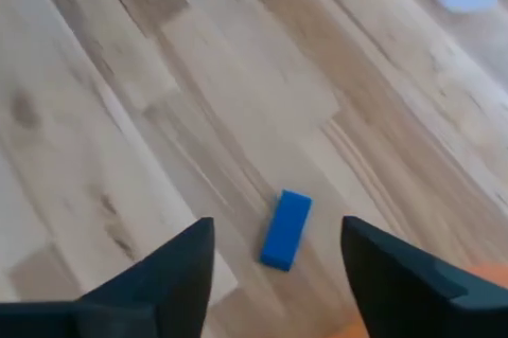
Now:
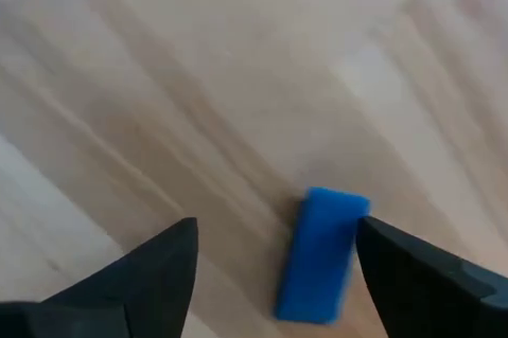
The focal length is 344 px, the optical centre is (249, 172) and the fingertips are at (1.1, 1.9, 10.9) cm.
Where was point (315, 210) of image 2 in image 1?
[284, 201]
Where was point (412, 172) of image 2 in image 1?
[335, 187]
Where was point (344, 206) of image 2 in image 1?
[299, 200]
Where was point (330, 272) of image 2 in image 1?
[291, 237]
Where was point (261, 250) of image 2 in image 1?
[256, 220]
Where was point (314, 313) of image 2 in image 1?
[281, 260]
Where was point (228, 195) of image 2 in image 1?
[244, 190]
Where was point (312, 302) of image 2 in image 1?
[280, 254]
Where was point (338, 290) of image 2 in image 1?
[295, 248]
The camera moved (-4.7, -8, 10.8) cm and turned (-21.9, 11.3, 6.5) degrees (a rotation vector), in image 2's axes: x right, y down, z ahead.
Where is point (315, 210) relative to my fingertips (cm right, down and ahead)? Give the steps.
Same point in image 1: (284, 201)
Lens distortion: small
With the camera's turn undone = (284, 201) rotated by (21.9, -11.3, -6.5) degrees = (211, 66)
Parallax in y = 66 - 210 = -144 px
Pixels from centre = 66 - 172 = -106 px
Depth = (focal length * move down - pixels from centre * move ahead) / parallax = (344 * (-8) - (-106) * 10.8) / (-144) = (-2752 - (-1144.8)) / (-144) = -1607.2 / (-144) = 11.2 cm
Right of the camera = (x - centre x) * depth / focal length = (315 - 249) * 11.2 / 344 = 2.1 cm
Down from the camera = (y - centre y) * depth / focal length = (210 - 172) * 11.2 / 344 = 1.2 cm
Offset = (right, down, depth) - fingertips = (2.1, 1.2, 11.2) - (1.1, 1.9, 10.9) = (1.0, -0.7, 0.3) cm
Would closing now pinch that exact spot? yes
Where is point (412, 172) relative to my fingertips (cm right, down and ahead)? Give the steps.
Same point in image 1: (335, 187)
Lens distortion: small
With the camera's turn undone = (335, 187) rotated by (21.9, -11.3, -6.5) degrees = (261, 46)
Parallax in x = 261 - 412 = -151 px
Pixels from centre = 261 - 249 = 12 px
Depth = (focal length * move right - pixels from centre * move ahead) / parallax = (344 * (-4.7) - 12 * 10.8) / (-151) = (-1616.8 - 129.6) / (-151) = -1746.4 / (-151) = 11.6 cm
Right of the camera = (x - centre x) * depth / focal length = (412 - 249) * 11.6 / 344 = 5.5 cm
Down from the camera = (y - centre y) * depth / focal length = (172 - 172) * 11.6 / 344 = 0.0 cm
Offset = (right, down, depth) - fingertips = (5.5, 0.0, 11.6) - (1.1, 1.9, 10.9) = (4.4, -1.9, 0.7) cm
Would closing now pinch that exact spot? maybe
